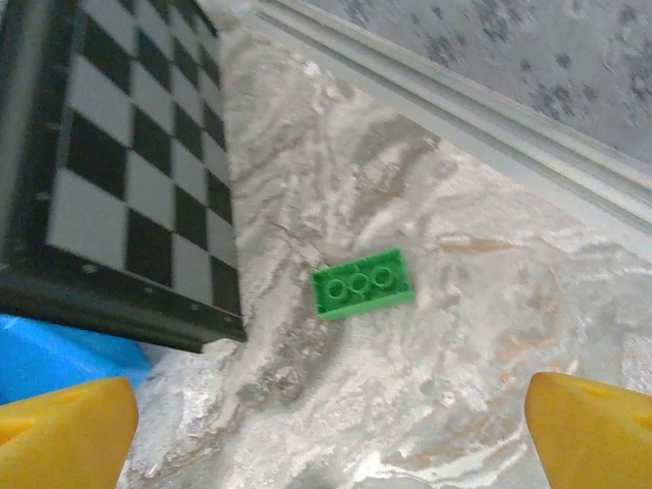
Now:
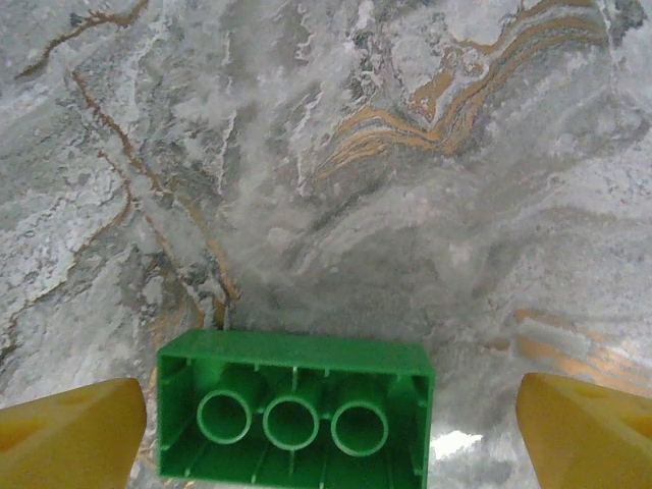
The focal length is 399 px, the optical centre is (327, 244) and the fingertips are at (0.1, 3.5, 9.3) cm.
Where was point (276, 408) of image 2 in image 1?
[354, 282]
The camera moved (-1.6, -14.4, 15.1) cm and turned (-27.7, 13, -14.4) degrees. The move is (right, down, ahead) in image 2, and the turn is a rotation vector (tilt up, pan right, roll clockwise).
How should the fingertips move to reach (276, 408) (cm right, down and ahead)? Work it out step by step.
Match in image 1: (354, 282)
Lens distortion: small
Corrected for the turn = (354, 282) rotated by (27.7, -13, 14.4) degrees = (276, 75)
Parallax in y = 75 - 408 = -333 px
Pixels from centre = 75 - 244 = -169 px
Depth = (focal length * move down - pixels from centre * move ahead) / parallax = (399 * (-14.4) - (-169) * 15.1) / (-333) = (-5745.6 - (-2551.9)) / (-333) = -3193.7 / (-333) = 9.6 cm
Right of the camera = (x - centre x) * depth / focal length = (276 - 327) * 9.6 / 399 = -1.2 cm
Down from the camera = (y - centre y) * depth / focal length = (408 - 244) * 9.6 / 399 = 3.9 cm
From the fingertips = (right, down, depth) - fingertips = (-1.2, 3.9, 9.6) - (0.1, 3.5, 9.3) = (-1.3, 0.4, 0.3) cm
If I closed now, would that point be between the fingertips? yes
